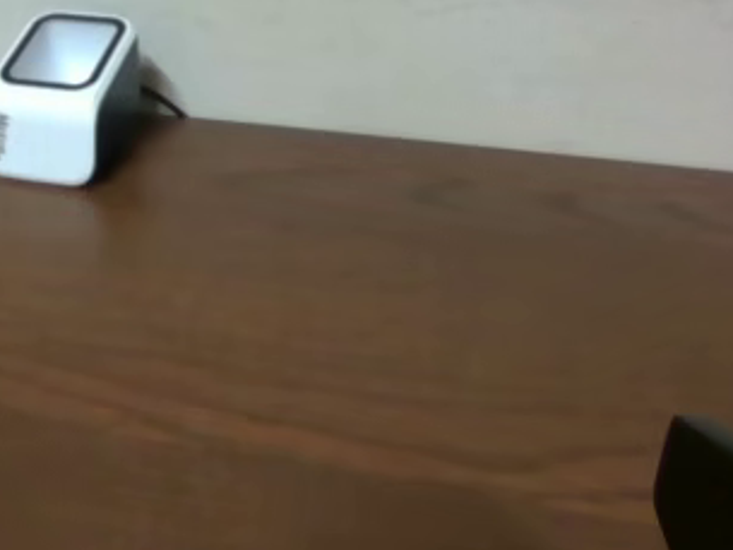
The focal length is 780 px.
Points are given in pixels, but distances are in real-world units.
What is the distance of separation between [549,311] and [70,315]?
25.0 cm

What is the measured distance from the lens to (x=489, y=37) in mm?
554

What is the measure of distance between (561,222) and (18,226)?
33.8 centimetres

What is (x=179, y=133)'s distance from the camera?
57.6 cm

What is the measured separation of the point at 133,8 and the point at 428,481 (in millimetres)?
417

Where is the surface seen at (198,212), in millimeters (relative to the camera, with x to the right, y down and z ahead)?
(-107, -39, 482)

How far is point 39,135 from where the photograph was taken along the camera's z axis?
46.8cm

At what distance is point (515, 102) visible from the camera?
22.77 inches

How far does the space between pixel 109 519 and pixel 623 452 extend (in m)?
0.21

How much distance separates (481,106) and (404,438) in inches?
12.38

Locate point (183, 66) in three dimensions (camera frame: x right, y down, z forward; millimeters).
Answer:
(-141, -161, 579)

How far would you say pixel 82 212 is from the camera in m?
0.47

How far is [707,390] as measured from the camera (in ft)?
1.29

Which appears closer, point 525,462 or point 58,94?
point 525,462

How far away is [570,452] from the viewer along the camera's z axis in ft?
1.14

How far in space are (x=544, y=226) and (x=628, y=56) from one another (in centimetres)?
14.6

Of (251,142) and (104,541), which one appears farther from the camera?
(251,142)

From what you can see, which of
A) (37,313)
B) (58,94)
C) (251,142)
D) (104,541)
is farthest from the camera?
(251,142)

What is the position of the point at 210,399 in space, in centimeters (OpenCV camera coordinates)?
(-7.1, 5.6, 34.6)

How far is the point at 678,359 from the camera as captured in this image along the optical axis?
40.9 cm

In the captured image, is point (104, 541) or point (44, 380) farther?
point (44, 380)

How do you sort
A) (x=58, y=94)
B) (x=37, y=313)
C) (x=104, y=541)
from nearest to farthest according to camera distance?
(x=104, y=541)
(x=37, y=313)
(x=58, y=94)

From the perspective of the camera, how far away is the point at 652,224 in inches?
20.62
